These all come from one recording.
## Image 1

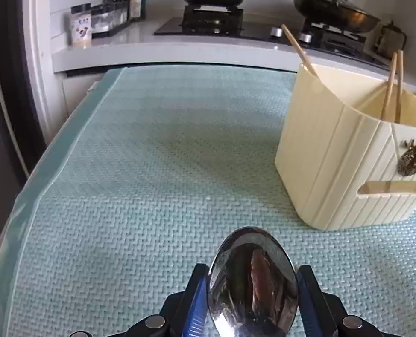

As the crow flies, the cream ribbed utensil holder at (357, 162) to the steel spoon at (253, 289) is 14 centimetres.
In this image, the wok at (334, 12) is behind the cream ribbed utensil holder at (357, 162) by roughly 47 centimetres.
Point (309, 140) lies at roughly 22 centimetres from the camera.
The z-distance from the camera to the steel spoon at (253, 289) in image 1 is 10 centimetres.
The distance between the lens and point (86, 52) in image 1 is 55 centimetres.
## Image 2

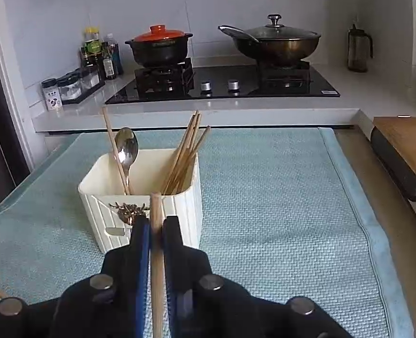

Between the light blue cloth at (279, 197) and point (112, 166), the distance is 31 centimetres.
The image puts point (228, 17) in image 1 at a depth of 73 centimetres.
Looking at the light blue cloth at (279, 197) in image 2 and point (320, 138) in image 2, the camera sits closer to the light blue cloth at (279, 197) in image 2.
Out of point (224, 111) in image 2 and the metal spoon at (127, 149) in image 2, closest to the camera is the metal spoon at (127, 149) in image 2.
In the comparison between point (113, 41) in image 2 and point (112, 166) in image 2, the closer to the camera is point (112, 166) in image 2.
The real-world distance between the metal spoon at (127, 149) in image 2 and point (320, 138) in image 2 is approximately 50 centimetres.
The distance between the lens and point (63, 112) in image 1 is 63 centimetres.
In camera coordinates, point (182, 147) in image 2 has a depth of 46 centimetres.
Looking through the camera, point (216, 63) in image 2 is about 127 centimetres away.
